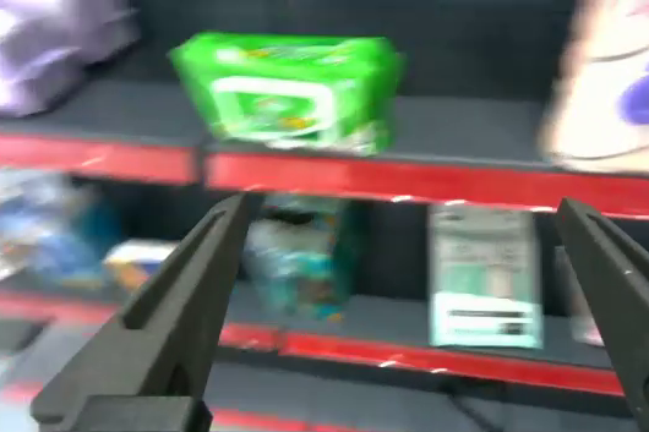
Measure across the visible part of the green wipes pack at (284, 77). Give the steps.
True size: about 10.9 cm
Edge pixels: (283, 147), (286, 36)
Apparent size = sqrt((286 - 283)^2 + (147 - 36)^2) = 111 px
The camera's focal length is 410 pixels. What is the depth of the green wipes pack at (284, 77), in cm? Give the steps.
Distance = focal length * true size / apparent size = 410 * 10.9 / 111 = 40.3 cm
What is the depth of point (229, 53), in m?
0.376
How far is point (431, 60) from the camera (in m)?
0.593
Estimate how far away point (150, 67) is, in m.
0.592
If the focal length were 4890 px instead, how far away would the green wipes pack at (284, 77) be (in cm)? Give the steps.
Distance = focal length * true size / apparent size = 4890 * 10.9 / 111 = 480.2 cm
